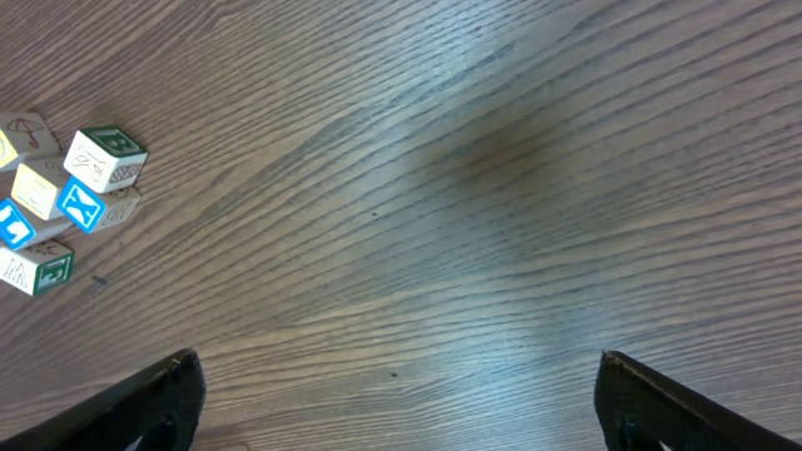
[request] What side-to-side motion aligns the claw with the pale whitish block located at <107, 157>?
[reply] 0.183 meters to the left or so.
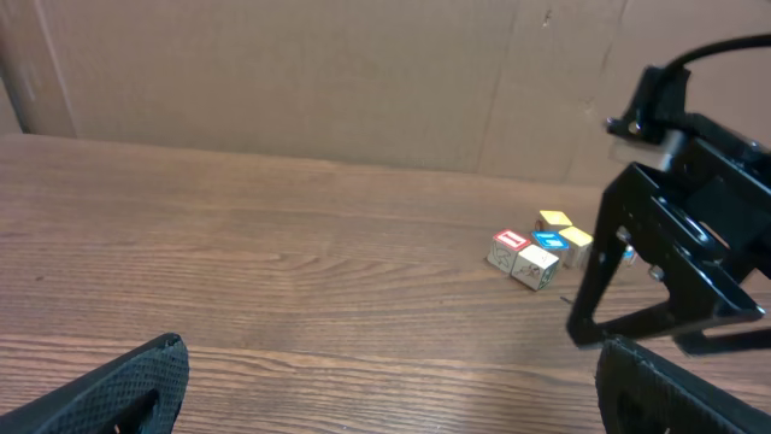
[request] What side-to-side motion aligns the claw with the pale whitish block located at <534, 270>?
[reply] 0.143 meters to the right or so.
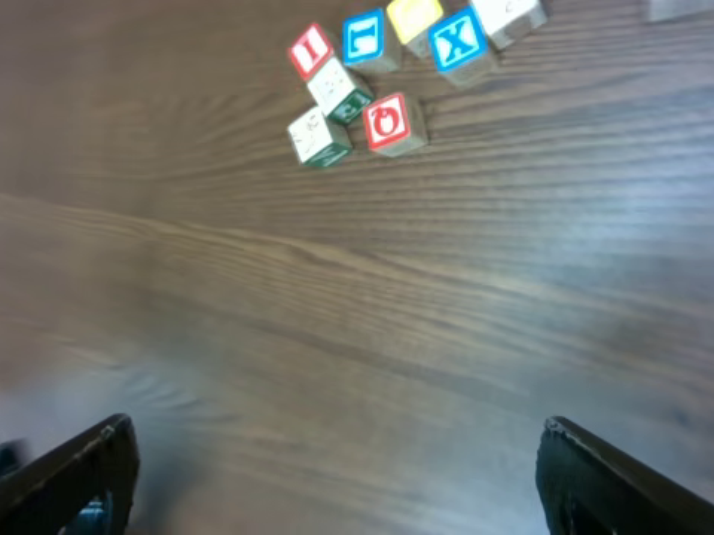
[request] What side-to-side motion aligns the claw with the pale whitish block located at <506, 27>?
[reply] 0.096 meters to the right or so.
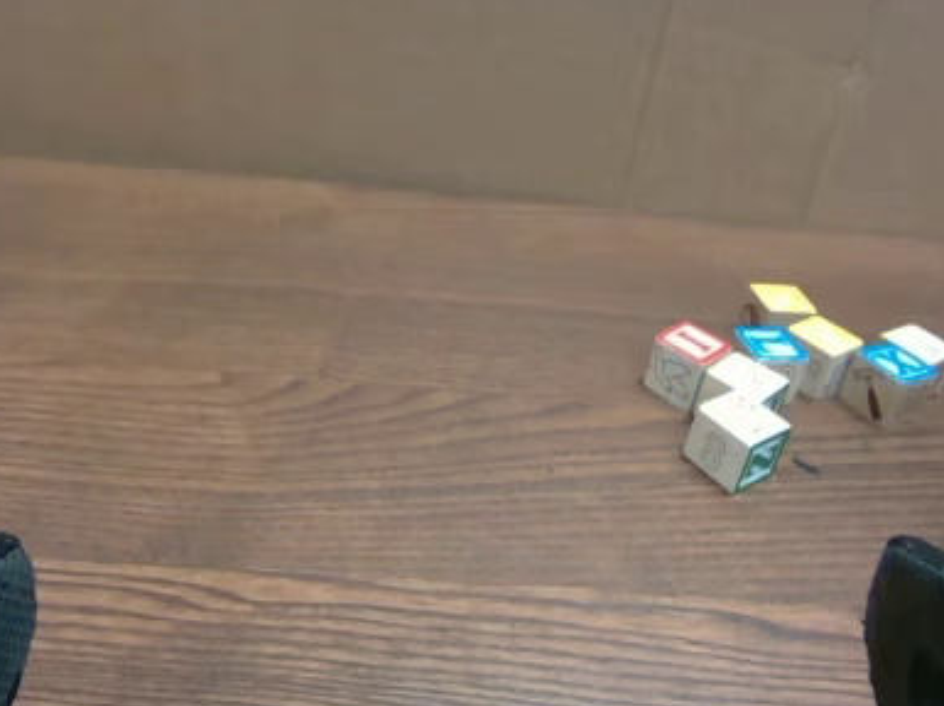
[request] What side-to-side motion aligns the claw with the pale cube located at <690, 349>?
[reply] 0.127 meters to the right or so.
